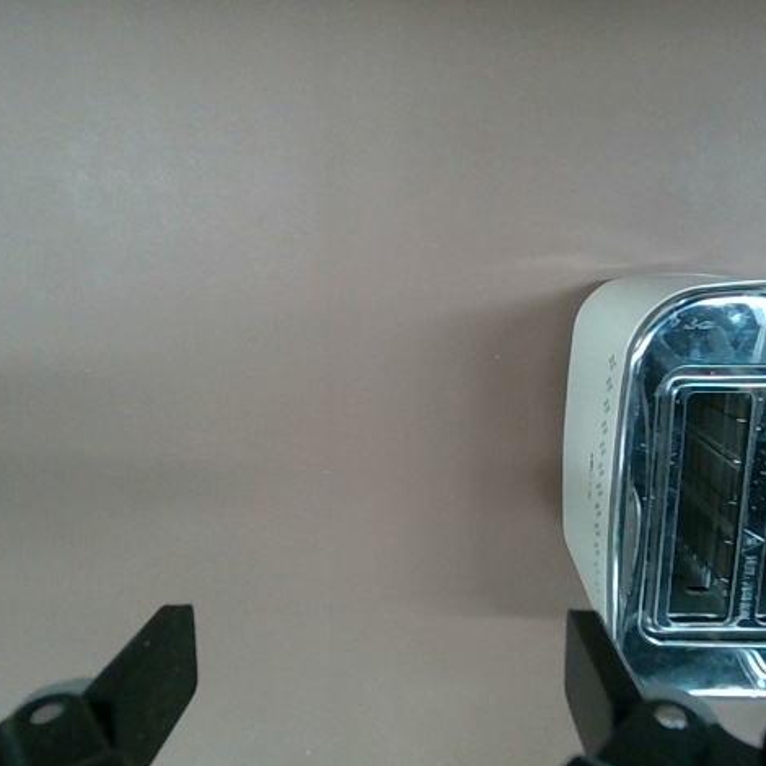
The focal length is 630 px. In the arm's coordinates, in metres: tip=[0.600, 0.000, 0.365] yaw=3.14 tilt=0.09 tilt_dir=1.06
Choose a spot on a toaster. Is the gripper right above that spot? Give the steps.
Toaster: pixel (734, 483)
Going straight down, the gripper lands at: (428, 382)
Error right in the picture ≈ 0.180 m
Error up in the picture ≈ -0.031 m
Picture right, in the arm's axes = (cos(yaw), sin(yaw)) = (cos(3.14), sin(3.14)) = (-1.000, 0.002)
Picture up, in the arm's axes = (-sin(yaw), cos(yaw)) = (-0.002, -1.000)
Move = error right × picture right + error up × picture up = 0.180 × (-1.000, 0.002) + (-0.031) × (-0.002, -1.000) = (-0.180, 0.031) m
Goal = tip + move = (0.600, 0.000) + (-0.180, 0.031) = (0.420, 0.031) m
Length of the move = √((-0.180)² + 0.031²) = 0.183 m
Lined up (within 0.02 m)? 0.183 ≥ 0.02, so no
